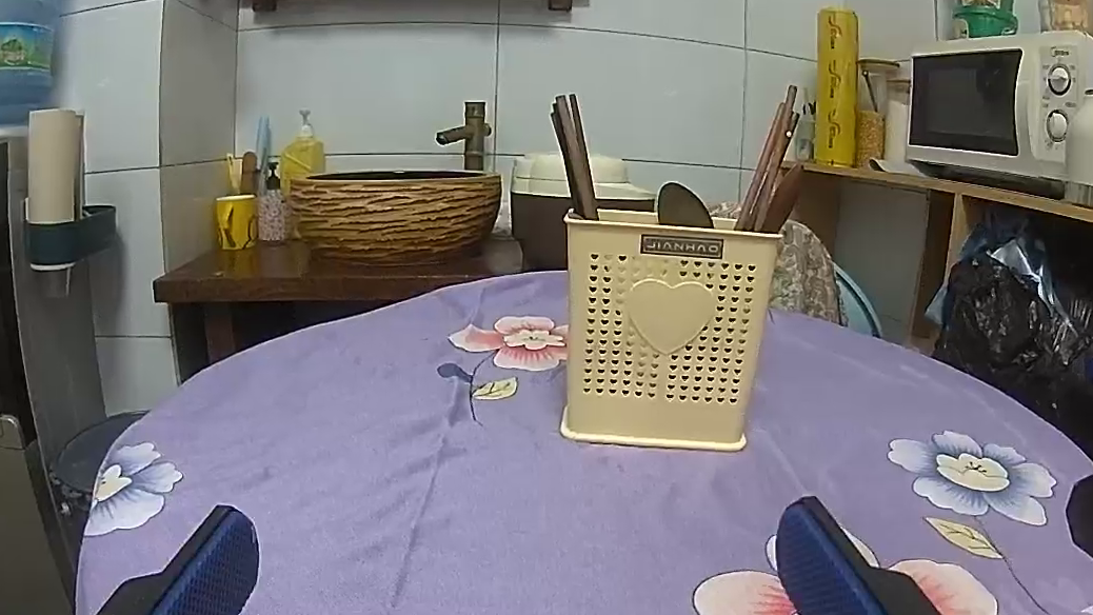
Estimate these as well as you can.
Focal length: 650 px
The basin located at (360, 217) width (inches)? Best guess: 5.8 inches.
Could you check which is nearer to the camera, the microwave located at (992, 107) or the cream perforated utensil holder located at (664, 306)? The cream perforated utensil holder is in front.
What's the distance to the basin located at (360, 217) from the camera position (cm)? 99.1 centimetres, roughly.
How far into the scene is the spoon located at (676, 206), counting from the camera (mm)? It's roughly 446 millimetres from the lens.
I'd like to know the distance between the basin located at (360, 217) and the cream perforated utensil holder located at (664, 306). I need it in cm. Close to 69.2 centimetres.
